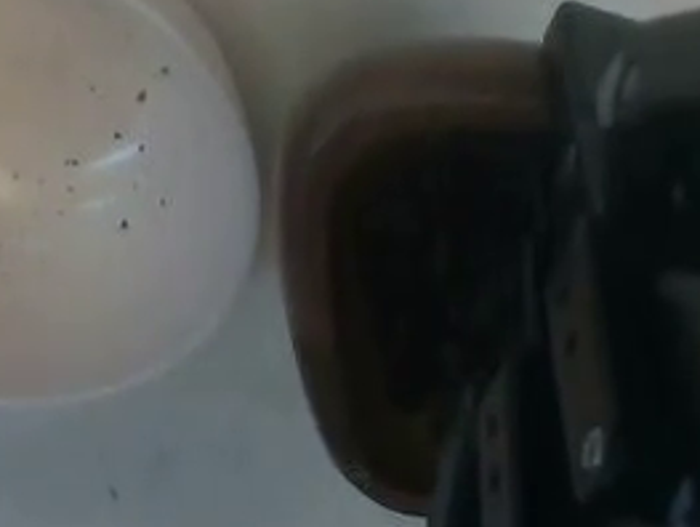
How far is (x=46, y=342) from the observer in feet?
1.273

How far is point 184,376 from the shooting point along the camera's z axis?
44.2 centimetres

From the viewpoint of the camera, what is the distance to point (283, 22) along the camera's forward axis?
37.9cm

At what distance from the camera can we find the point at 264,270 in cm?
42.2

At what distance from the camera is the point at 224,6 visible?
378mm

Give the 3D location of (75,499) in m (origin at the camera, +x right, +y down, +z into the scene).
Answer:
(-0.080, 0.069, 0.471)

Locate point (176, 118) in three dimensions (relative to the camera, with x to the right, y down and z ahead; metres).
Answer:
(-0.041, -0.034, 0.388)

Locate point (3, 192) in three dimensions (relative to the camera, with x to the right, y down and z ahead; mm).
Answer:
(-85, -17, 402)

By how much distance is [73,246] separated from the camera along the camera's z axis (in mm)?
403

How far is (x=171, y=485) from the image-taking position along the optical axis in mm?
466

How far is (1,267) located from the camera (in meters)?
0.401

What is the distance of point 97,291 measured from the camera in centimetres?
39.8
